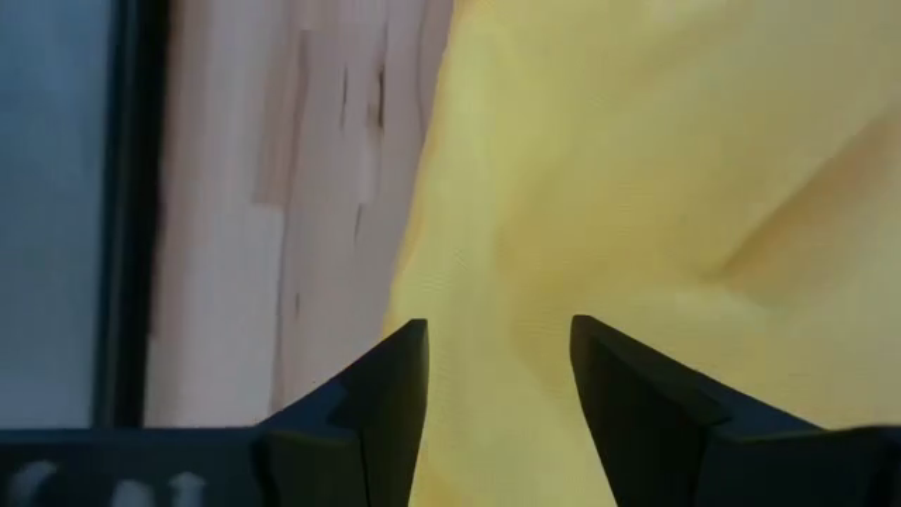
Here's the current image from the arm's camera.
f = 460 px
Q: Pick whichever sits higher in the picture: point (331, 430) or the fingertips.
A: In the picture, the fingertips appear higher than point (331, 430).
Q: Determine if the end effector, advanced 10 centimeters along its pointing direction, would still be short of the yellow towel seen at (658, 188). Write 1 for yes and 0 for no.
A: 0
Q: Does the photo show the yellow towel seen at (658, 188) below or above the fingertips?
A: In the photo, the yellow towel seen at (658, 188) is above the fingertips.
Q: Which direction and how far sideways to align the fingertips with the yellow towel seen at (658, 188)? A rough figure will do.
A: Looks like 7 centimeters right.
